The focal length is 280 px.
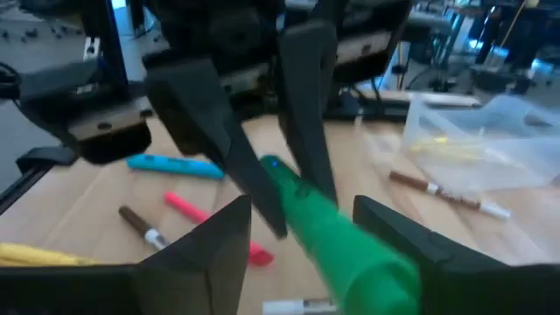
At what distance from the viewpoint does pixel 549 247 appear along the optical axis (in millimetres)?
294

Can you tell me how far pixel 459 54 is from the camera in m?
4.07

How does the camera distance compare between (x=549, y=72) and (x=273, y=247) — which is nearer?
(x=273, y=247)

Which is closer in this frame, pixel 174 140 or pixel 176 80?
pixel 176 80

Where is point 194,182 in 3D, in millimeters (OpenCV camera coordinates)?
(-95, 27, 328)

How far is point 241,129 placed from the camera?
0.12 metres

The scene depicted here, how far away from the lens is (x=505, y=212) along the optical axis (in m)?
0.32

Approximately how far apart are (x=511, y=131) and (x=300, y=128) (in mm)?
482

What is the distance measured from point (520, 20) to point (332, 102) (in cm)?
448.2

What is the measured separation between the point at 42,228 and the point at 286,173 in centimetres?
25.9

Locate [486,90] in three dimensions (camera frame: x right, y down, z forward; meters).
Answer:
(2.594, -0.843, 3.472)

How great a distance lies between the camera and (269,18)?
0.448 ft

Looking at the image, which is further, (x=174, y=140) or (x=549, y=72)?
(x=549, y=72)

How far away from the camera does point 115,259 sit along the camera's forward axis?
23.6 centimetres

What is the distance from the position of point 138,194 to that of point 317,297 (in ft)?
0.69

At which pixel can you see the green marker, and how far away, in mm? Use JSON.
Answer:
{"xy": [340, 236], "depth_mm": 78}

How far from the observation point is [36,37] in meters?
3.44

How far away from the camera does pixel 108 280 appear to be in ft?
0.11
